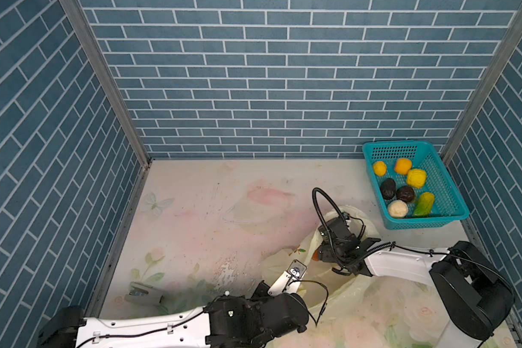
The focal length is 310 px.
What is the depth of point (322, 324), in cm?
85.0
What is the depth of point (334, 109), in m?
1.105
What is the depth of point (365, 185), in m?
1.164
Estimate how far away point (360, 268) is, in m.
0.692
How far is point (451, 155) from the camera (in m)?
1.244
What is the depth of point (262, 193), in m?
1.141
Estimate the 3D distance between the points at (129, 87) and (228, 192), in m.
0.477
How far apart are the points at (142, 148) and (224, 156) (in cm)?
31.7
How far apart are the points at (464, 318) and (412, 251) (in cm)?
13.4
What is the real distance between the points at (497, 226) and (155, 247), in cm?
107.5
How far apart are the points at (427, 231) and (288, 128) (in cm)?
59.6
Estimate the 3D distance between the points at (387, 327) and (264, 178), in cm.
63.6
